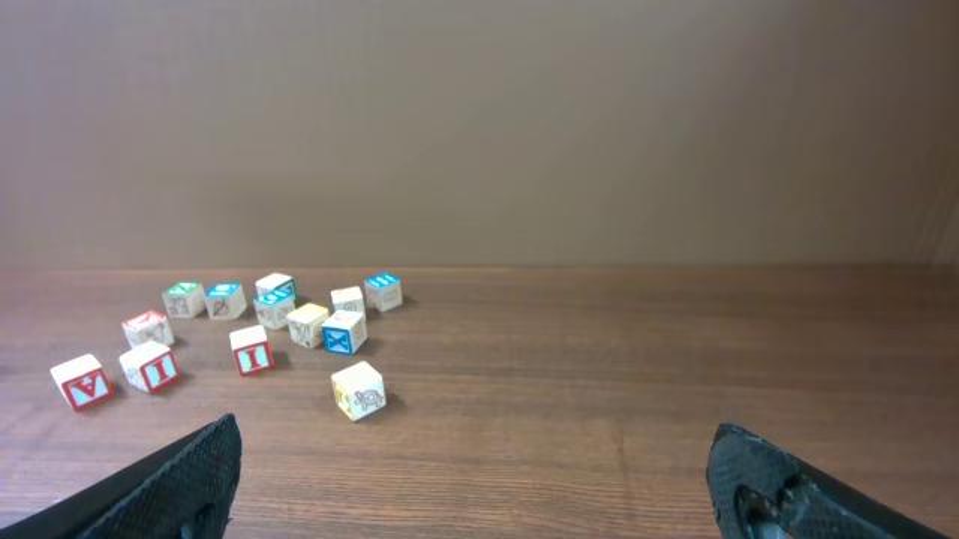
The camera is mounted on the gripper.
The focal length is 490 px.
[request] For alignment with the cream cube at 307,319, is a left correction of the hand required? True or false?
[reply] true
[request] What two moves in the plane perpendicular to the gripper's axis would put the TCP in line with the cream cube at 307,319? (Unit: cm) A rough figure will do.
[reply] You'd move 16cm to the left and 17cm down.
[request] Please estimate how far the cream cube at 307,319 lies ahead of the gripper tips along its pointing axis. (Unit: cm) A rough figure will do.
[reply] Estimated 33cm.
